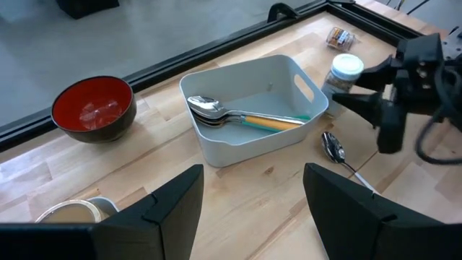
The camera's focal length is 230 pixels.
Which side of the frame, left or right, holds the round white lid?
A) right
B) left

A) right

Is it false that the round white lid is bigger than the red bowl @ (94,109) in real life?
A) no
B) yes

B) yes

Which of the red bowl @ (94,109) or the round white lid would leave more free room in a box after being packed?
A) the round white lid
B) the red bowl

A) the round white lid

